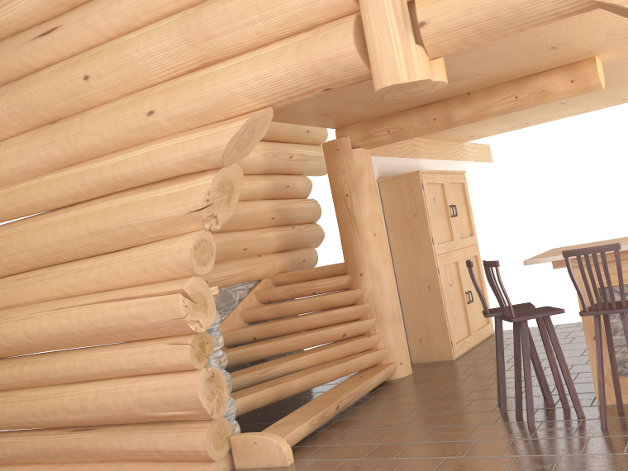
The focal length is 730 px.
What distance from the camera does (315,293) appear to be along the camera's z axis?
889 cm

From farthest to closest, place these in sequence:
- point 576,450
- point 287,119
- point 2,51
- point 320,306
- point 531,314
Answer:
point 320,306, point 287,119, point 2,51, point 531,314, point 576,450

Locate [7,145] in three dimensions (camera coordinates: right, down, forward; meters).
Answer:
(-2.79, -0.81, 6.69)

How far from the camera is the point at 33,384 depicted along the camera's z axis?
6.79m

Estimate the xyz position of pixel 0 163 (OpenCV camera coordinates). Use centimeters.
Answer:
(-286, -66, 671)

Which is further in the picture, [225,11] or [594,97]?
[594,97]

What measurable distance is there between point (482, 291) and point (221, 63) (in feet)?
20.6

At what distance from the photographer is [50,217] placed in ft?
21.6

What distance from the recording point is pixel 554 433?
537 cm

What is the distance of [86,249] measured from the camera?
6.43 meters

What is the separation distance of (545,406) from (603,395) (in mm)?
945

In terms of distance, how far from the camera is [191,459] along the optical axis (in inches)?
233

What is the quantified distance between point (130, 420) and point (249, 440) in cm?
108

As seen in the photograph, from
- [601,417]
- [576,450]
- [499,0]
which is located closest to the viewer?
[499,0]

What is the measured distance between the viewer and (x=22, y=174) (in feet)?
21.8

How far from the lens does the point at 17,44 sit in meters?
6.55

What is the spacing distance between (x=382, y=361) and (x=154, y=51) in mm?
4531

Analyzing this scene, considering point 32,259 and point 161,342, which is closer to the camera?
point 161,342

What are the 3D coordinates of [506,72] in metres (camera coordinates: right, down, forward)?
(1.90, -1.61, 7.26)

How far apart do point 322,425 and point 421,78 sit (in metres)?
3.63

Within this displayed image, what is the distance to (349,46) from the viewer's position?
491 centimetres

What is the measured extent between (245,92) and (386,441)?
3009 millimetres

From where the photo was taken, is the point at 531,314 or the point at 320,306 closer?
the point at 531,314
